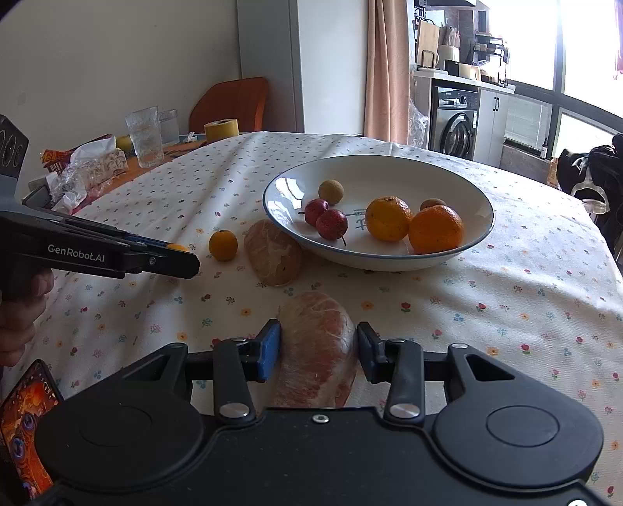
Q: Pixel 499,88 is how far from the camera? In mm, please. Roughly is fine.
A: 1733 mm.
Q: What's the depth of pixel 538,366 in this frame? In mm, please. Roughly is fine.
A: 136 mm.
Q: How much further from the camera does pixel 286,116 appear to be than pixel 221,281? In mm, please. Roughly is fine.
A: 882 mm.
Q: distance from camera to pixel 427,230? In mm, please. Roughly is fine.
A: 205 mm.
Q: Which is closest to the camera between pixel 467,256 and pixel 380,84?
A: Pixel 467,256.
